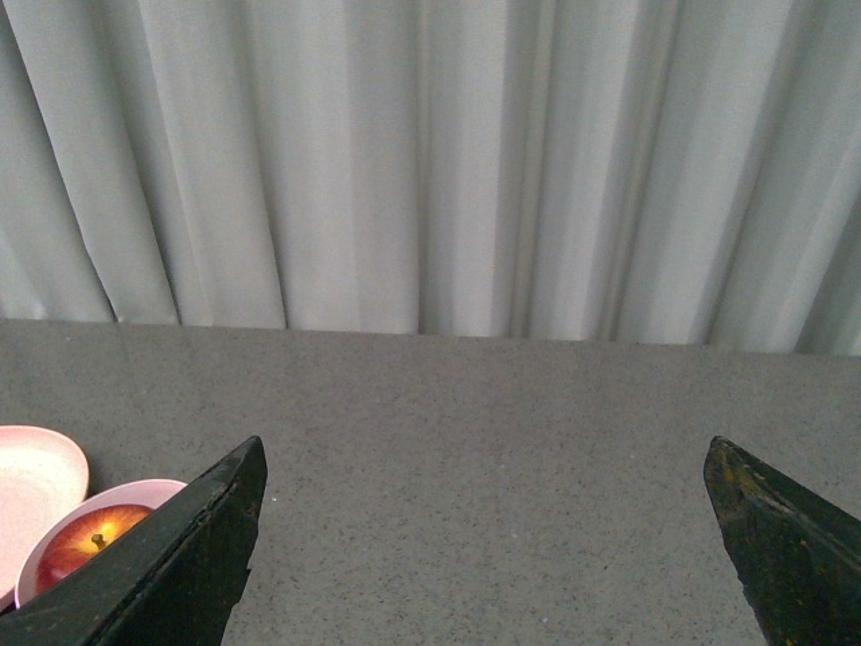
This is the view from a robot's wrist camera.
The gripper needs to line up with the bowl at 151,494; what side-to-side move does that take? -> 22.4 centimetres left.
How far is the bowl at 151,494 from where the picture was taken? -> 40.9 centimetres.
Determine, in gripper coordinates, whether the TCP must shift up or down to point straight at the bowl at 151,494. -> Down.
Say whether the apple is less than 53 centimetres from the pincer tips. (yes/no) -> Yes.
